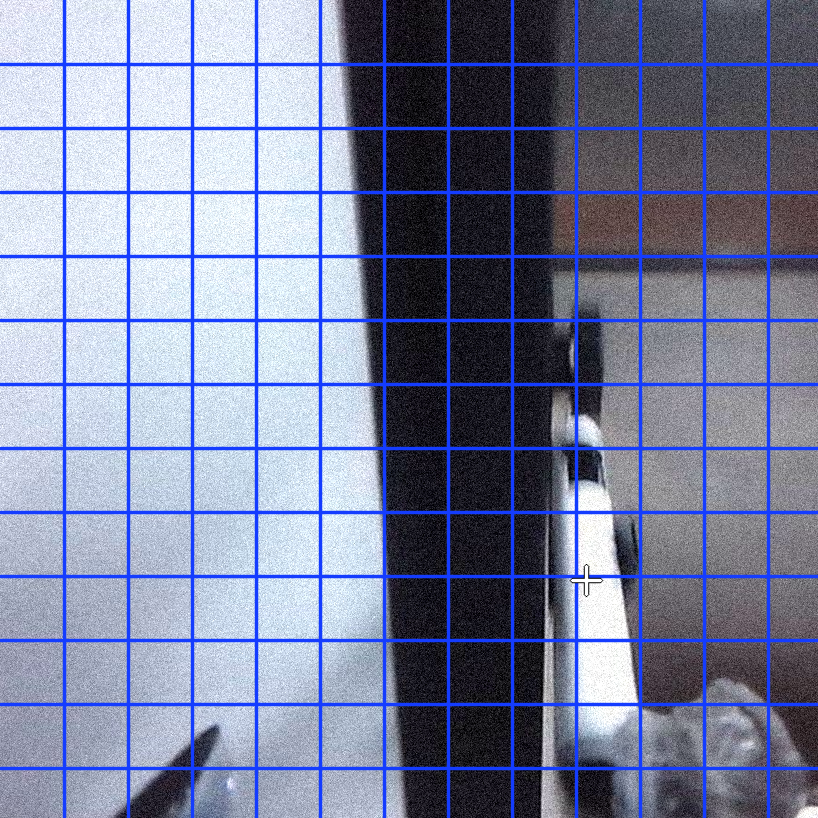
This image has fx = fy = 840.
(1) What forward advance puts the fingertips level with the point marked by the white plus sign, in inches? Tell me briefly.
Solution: About 2.9 inches along the axis.
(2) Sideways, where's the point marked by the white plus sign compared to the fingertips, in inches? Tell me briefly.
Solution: Maybe 1.0 inches to the right.
